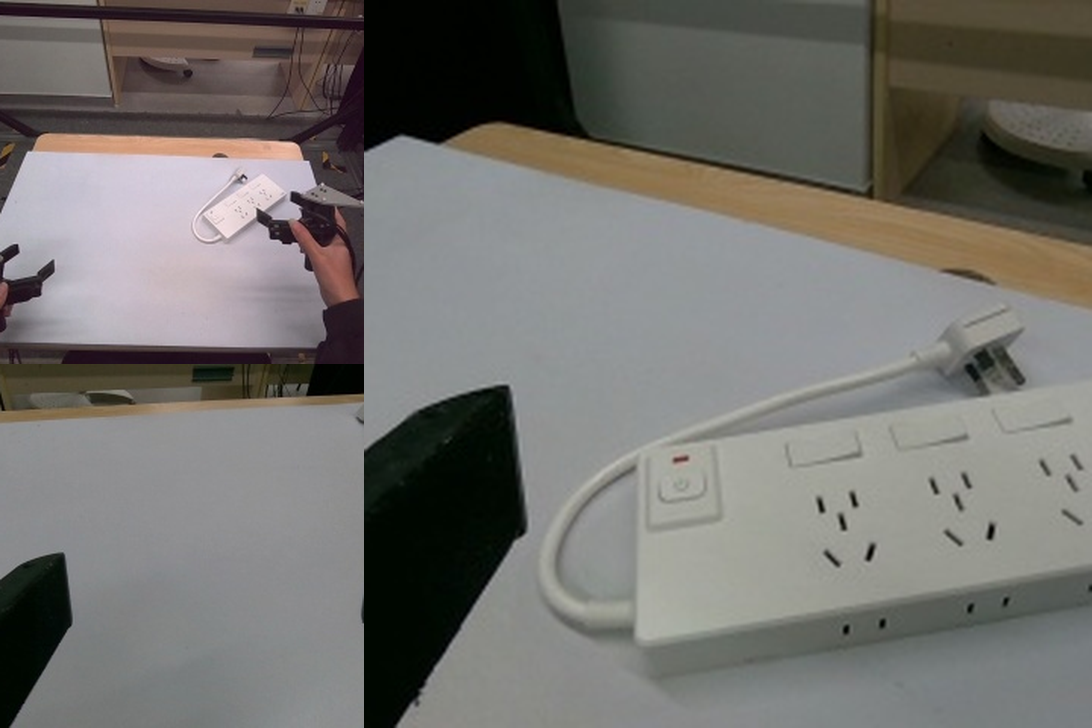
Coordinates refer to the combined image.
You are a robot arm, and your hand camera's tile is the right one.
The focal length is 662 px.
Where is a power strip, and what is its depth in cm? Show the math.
Pixel: (887, 526)
Endpoints: (876, 413), (911, 631)
Size in pixels = sqrt((911 - 876)**2 + (631 - 413)**2) = 221 px
Real size ~ 8.7 cm
Distance from the camera = focal length * real size / size in pixels = 662 * 8.7 / 221 = 26.1 cm
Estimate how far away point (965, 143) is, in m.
1.933
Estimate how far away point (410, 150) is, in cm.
60.8
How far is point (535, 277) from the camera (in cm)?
42.8
